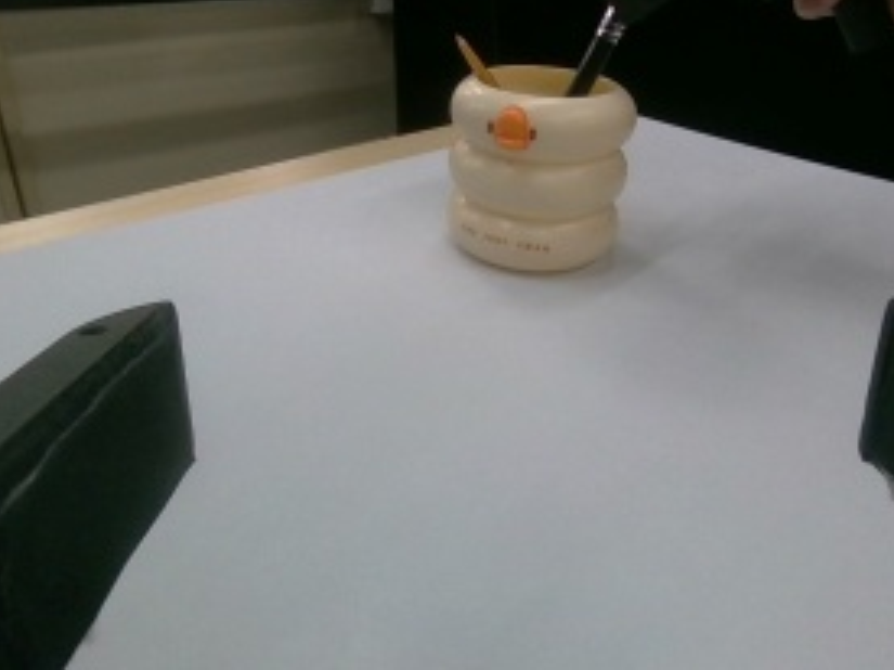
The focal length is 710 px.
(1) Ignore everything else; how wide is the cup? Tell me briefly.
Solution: The width across the cup works out to 96 mm.
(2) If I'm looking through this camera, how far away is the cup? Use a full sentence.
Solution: The picture puts the cup at a depth of 362 mm.
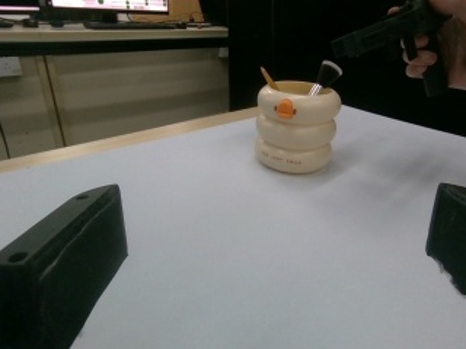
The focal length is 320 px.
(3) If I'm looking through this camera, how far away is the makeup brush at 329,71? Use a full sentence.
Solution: The picture puts the makeup brush at 329,71 at a depth of 390 mm.
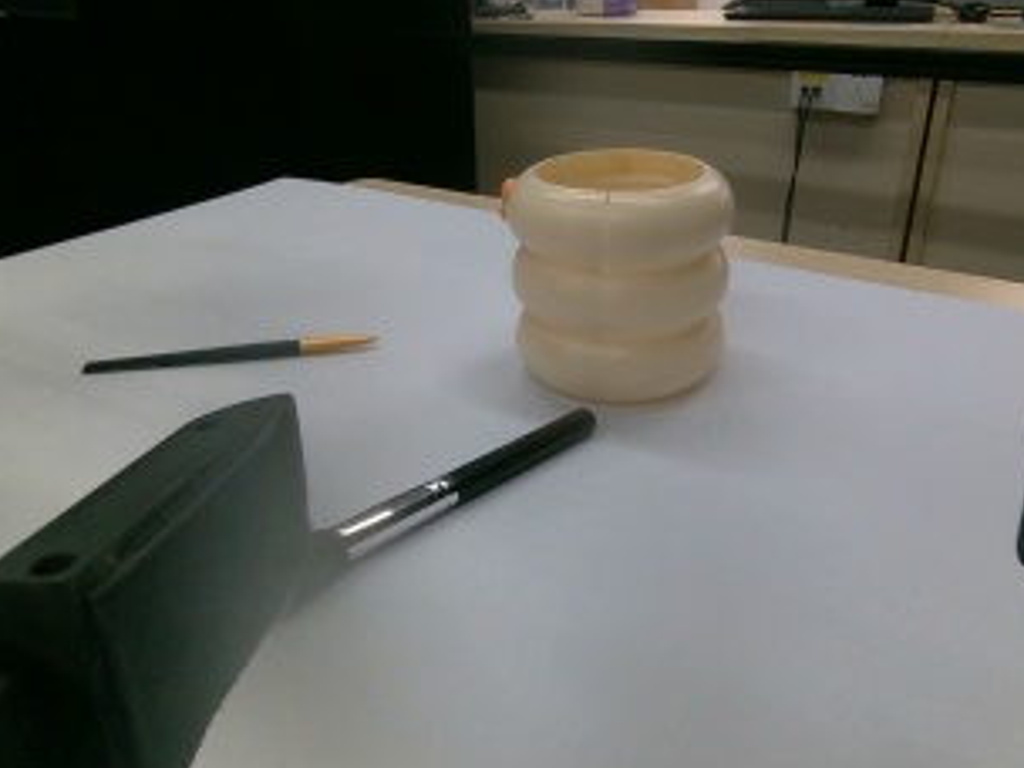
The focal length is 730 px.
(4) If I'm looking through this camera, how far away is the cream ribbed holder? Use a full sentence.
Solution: The picture puts the cream ribbed holder at a depth of 293 mm.
